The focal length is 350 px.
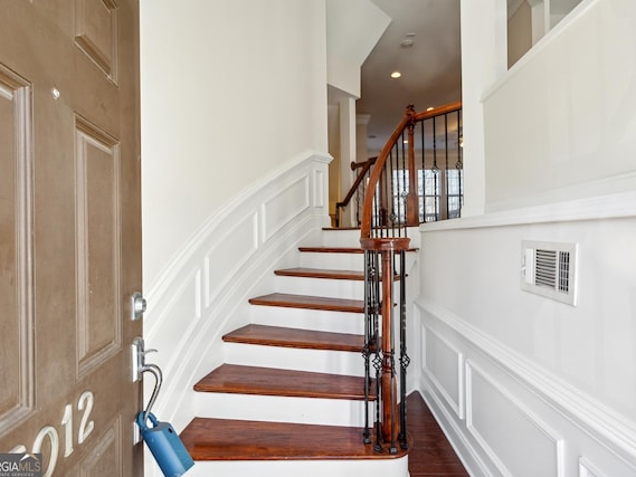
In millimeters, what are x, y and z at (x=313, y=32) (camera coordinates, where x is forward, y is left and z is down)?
(3288, 38, -1928)

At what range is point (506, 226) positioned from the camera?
1.42 metres

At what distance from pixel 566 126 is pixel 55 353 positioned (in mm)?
1674

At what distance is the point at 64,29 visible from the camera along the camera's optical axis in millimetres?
662

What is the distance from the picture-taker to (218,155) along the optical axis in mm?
2066

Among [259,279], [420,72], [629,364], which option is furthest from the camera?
[420,72]

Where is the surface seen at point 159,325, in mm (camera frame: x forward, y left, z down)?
(1575, 701, 386)

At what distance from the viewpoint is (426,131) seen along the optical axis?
875cm

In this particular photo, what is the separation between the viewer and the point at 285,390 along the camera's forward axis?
5.83 feet

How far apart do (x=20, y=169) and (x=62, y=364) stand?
343 millimetres

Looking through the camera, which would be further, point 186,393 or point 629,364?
point 186,393

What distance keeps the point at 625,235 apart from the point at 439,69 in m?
5.83

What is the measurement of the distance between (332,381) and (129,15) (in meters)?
1.75

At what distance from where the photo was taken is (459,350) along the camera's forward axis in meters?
1.89

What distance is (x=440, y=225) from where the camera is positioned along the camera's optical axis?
2192mm

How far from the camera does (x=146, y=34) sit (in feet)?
4.98

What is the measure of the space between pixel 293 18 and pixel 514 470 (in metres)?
3.37

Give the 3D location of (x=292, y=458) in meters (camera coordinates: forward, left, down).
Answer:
(1.53, 0.11, 0.96)

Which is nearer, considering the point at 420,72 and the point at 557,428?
the point at 557,428

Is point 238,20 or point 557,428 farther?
point 238,20

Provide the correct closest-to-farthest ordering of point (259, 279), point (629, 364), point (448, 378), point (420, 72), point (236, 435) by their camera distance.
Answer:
point (629, 364) < point (236, 435) < point (448, 378) < point (259, 279) < point (420, 72)

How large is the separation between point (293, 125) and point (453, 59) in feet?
12.6

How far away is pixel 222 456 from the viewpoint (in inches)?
60.8
